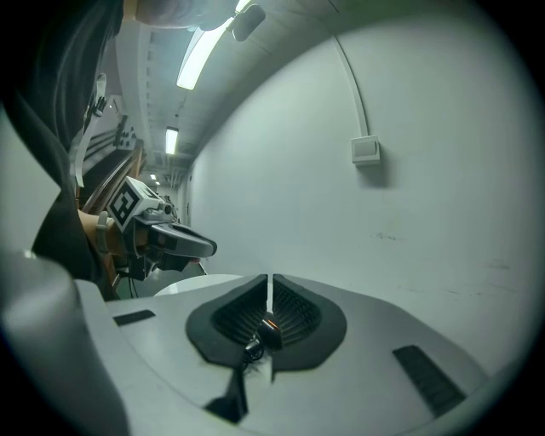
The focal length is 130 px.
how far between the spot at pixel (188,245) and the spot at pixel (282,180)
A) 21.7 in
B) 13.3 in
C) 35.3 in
A)
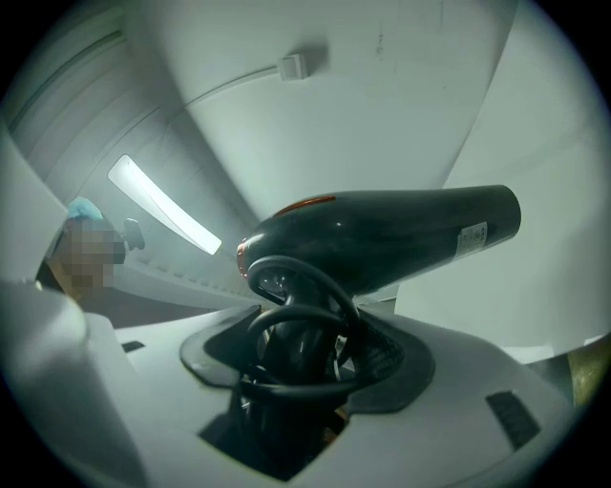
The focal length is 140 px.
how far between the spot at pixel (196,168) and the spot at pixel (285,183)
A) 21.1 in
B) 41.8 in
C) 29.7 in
B)
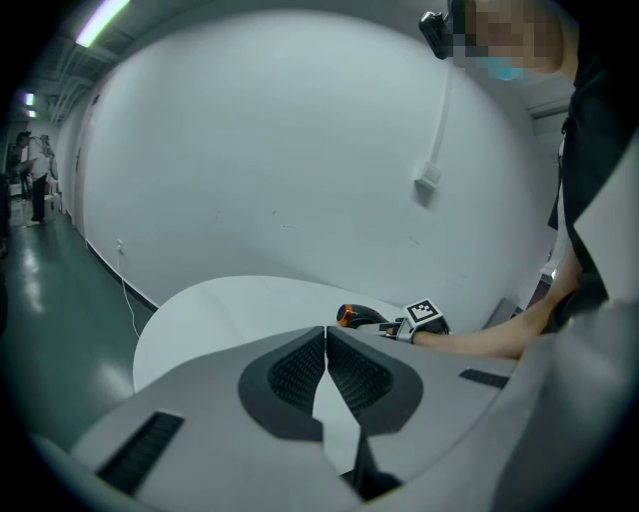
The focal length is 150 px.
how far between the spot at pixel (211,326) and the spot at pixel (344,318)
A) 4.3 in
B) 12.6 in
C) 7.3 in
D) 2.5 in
B)
